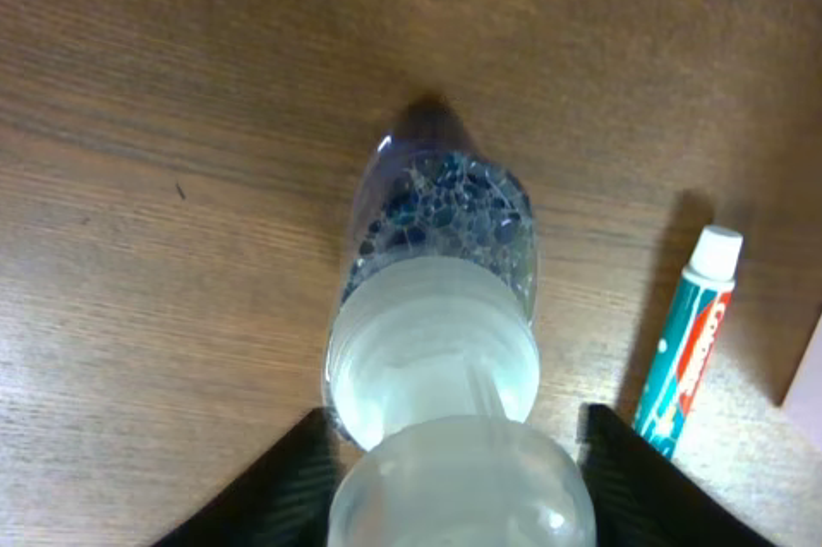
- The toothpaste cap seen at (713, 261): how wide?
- 1.7 cm.
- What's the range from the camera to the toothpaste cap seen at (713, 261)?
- 23.3 cm.
